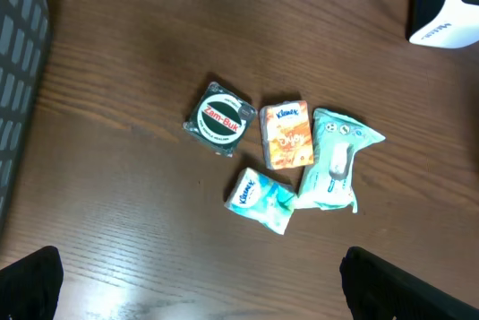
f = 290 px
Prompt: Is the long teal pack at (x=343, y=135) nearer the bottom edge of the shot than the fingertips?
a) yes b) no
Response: b

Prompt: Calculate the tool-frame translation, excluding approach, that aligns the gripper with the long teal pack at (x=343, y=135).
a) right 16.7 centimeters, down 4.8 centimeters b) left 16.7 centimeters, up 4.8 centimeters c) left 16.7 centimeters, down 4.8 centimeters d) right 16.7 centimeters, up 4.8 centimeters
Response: a

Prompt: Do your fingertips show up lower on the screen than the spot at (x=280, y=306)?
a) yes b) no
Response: b

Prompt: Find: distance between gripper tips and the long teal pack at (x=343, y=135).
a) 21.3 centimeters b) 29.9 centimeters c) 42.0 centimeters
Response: b

